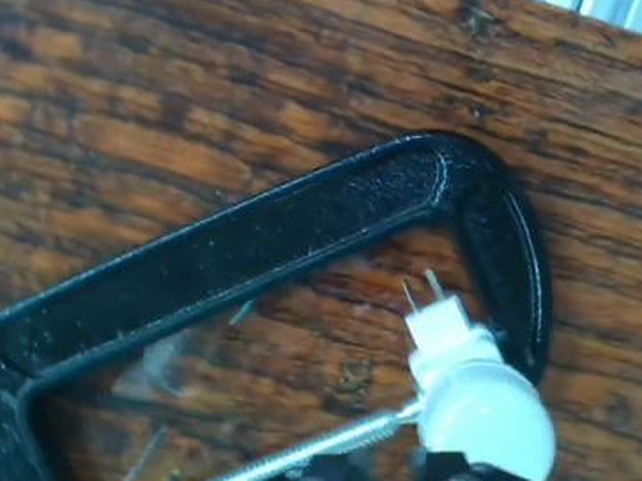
i need the depth for the spot at pixel (144, 92)
0.400 metres
Let me know the depth of the spot at pixel (400, 4).
0.390 metres
Give me the range from the camera to the spot at pixel (154, 469).
0.410 metres
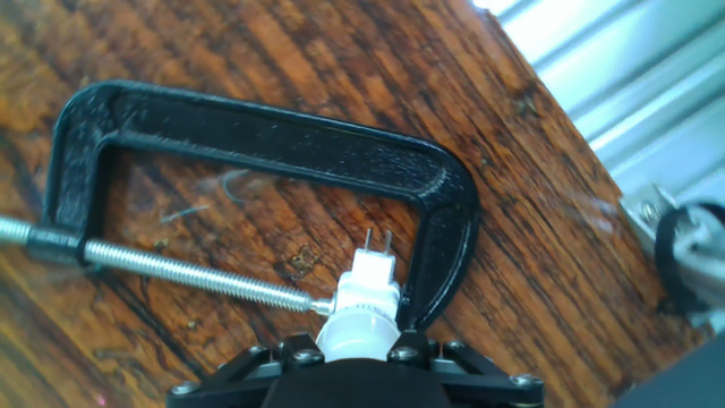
i need the depth for the spot at pixel (487, 218)
0.354 metres
Let me know the depth of the spot at pixel (197, 145).
0.347 metres
Give me the range from the camera to the spot at pixel (284, 121).
0.343 metres
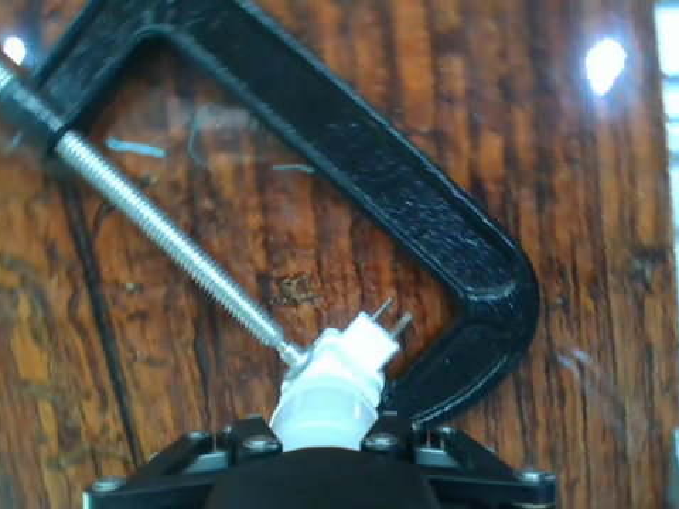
i need the depth for the spot at pixel (665, 37)
0.332 metres
Let me know the depth of the spot at pixel (147, 342).
0.370 metres
Give me the range from the camera to the spot at pixel (190, 44).
0.335 metres
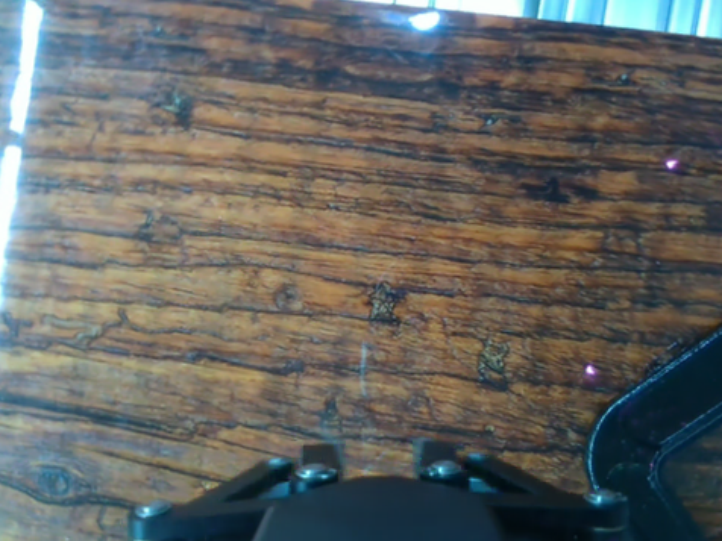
i need the depth for the spot at pixel (129, 141)
0.430 metres
Let me know the depth of the spot at pixel (185, 25).
0.425 metres
Give me the range from the camera to the spot at pixel (146, 284).
0.433 metres
